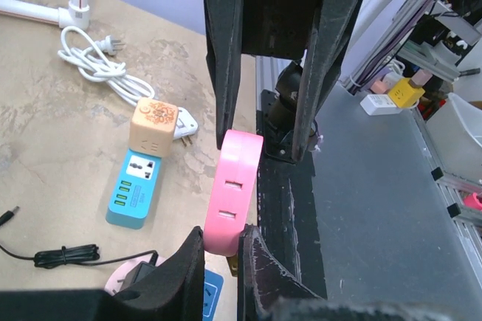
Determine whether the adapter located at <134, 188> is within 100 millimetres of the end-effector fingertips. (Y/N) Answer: N.
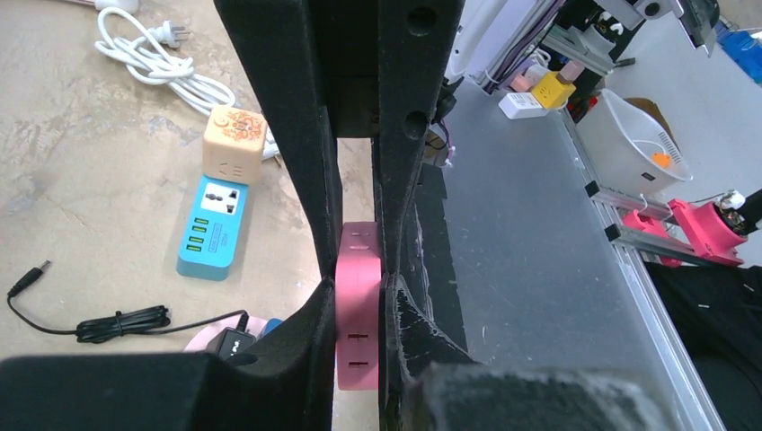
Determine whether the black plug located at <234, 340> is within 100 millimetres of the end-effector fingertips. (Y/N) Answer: N.
